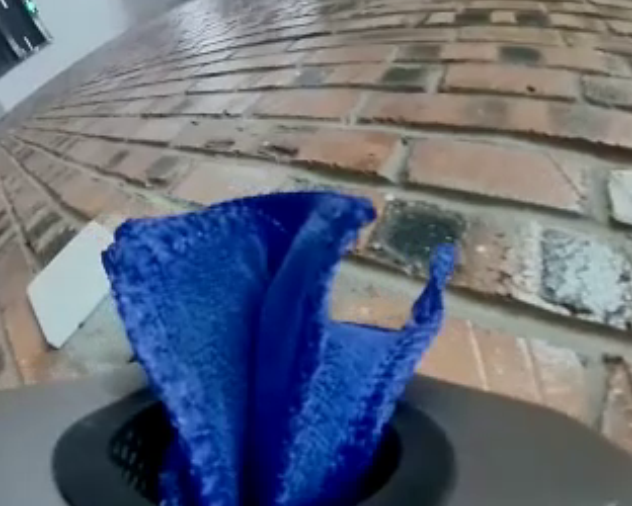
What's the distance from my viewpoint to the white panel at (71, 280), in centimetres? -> 19.6
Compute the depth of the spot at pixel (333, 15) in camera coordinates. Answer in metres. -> 0.448
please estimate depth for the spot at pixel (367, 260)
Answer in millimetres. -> 160
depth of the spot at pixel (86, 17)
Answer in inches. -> 92.3
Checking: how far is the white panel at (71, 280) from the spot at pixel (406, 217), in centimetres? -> 24.3
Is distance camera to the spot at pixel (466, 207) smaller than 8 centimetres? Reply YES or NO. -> NO.
